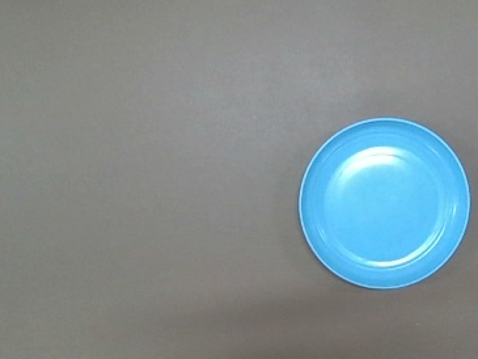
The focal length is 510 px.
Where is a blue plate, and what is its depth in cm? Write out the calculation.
Pixel: (384, 199)
Edge pixels: (324, 264), (444, 143)
Size in the image = √((444 − 324)² + (264 − 143)²) = 170 px
Real size ≈ 19.6 cm
Distance from the camera = focal length × real size / size in the image = 510 × 19.6 / 170 = 58.8 cm
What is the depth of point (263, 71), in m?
0.598
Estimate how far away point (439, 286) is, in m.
0.618
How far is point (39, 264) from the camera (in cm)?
61.4
